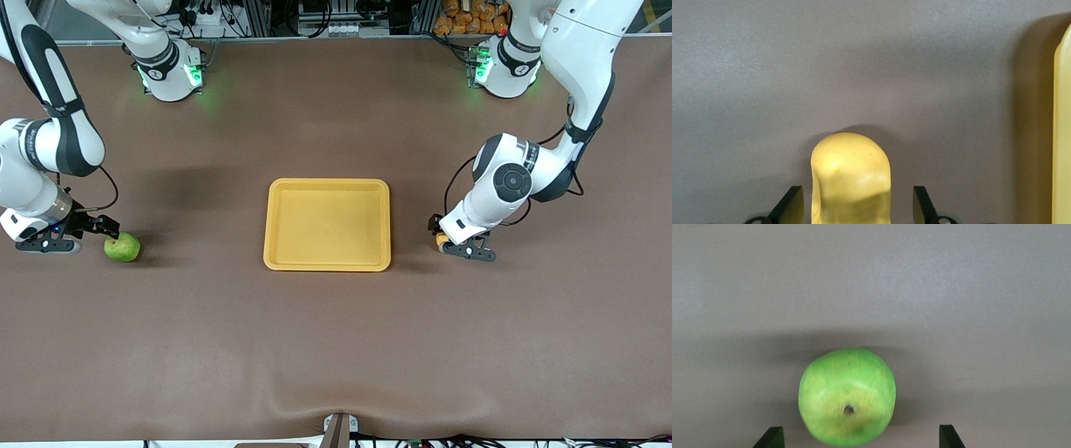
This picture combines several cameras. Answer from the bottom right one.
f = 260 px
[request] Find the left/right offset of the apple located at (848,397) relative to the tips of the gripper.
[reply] 1.1 centimetres to the left.
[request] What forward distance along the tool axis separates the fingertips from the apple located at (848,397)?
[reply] 2.6 centimetres.
